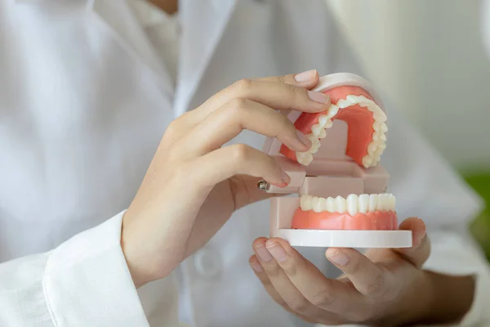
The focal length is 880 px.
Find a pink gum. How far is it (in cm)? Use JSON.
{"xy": [345, 221], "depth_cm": 48.4}
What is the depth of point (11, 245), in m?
0.630
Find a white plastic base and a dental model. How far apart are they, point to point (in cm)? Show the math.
White plastic base: pixel (347, 239), depth ≈ 47.8 cm
Dental model: pixel (337, 174), depth ≈ 54.4 cm
Offset across the image ≈ 3.4 cm
Depth offset = 54.4 − 47.8 = 6.6 cm
Total distance = √(offset across the image² + depth offset²) = √(3.4² + 6.6²) = 7.4 cm
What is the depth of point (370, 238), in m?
0.479
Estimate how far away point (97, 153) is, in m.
0.631
